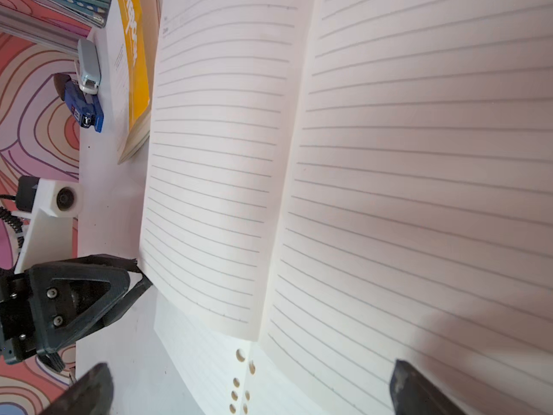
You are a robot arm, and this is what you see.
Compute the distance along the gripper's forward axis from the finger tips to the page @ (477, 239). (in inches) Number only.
0.9
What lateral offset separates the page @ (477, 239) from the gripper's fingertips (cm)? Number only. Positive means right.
7.7
